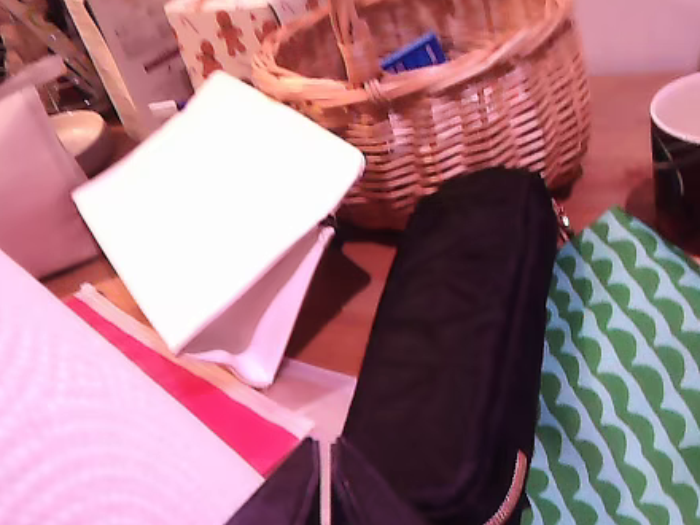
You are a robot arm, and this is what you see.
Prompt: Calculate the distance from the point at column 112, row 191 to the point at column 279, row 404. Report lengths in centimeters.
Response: 21.4 centimeters.

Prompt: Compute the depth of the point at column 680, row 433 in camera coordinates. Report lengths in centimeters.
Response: 30.8 centimeters.

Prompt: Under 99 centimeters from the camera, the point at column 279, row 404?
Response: Yes.

